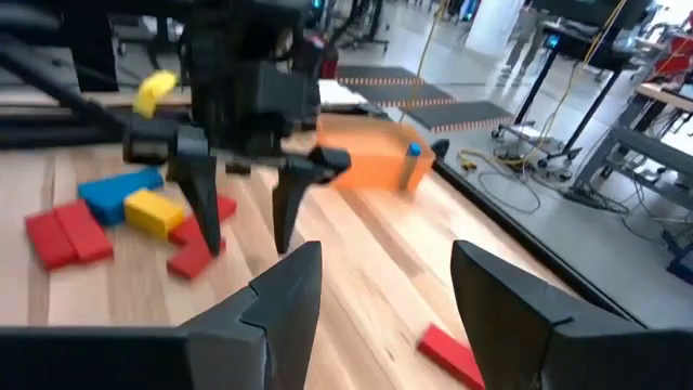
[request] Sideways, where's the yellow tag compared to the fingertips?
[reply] 144mm left
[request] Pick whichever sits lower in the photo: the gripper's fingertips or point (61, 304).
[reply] point (61, 304)
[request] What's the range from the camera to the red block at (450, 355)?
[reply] 350mm
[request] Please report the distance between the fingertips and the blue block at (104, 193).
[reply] 423mm
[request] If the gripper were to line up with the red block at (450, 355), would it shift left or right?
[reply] right
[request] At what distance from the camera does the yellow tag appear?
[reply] 241mm
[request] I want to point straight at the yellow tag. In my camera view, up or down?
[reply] up
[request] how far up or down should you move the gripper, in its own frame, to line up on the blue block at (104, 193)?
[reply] 84mm down
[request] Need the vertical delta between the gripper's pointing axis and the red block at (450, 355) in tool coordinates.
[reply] 217mm down
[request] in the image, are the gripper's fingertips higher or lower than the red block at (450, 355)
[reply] higher
